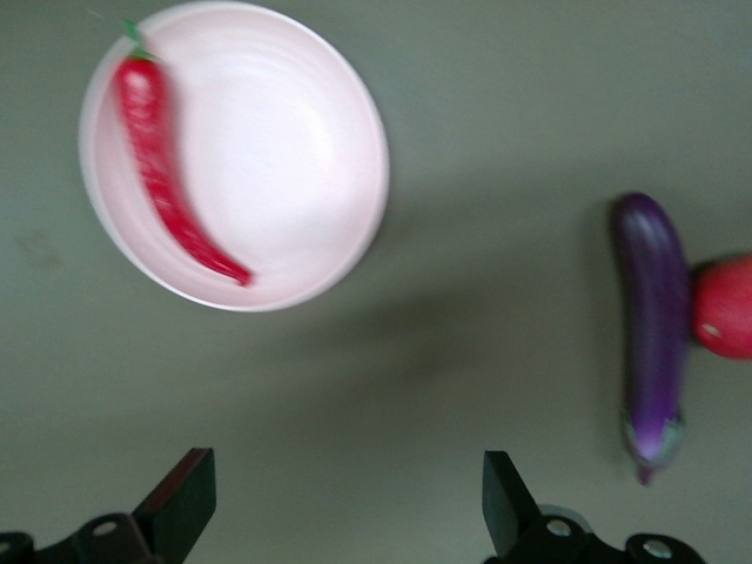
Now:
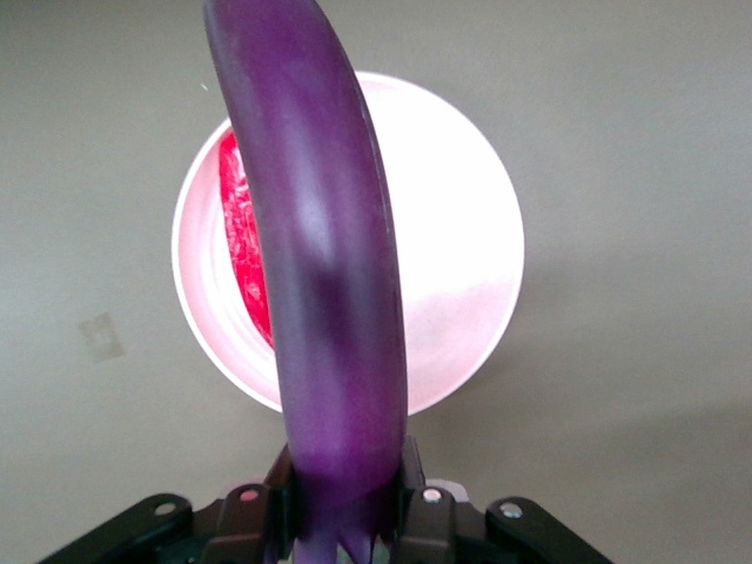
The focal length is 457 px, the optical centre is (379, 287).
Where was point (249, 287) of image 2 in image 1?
[158, 199]
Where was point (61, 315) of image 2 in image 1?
out of view
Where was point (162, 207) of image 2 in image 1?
[74, 130]
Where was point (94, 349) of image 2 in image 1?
[32, 259]
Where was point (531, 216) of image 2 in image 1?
[398, 130]
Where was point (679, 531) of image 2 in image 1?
[520, 379]
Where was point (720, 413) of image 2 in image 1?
[552, 287]
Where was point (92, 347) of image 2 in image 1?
[30, 257]
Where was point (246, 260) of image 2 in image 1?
[151, 175]
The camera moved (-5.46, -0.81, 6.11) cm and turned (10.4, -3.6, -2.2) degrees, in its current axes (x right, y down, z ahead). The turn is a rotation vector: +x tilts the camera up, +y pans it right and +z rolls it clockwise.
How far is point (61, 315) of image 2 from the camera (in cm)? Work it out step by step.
Same point in image 1: out of view, so can't triangulate
Depth ~ 29.0 cm
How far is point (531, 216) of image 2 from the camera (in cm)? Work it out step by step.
Same point in image 1: (398, 130)
Lens distortion: small
Corrected for the turn = (398, 130) rotated by (-10.4, 3.6, 2.2) degrees = (430, 219)
Disparity in x = 430 - 531 = -101 px
Pixels from centre = 430 - 379 = 51 px
Depth = (focal length * move right - pixels from centre * move ahead) / disparity = (457 * (-5.46) - 51 * 6.11) / (-101) = (-2495.22 - 311.61) / (-101) = -2806.83 / (-101) = 27.8 cm
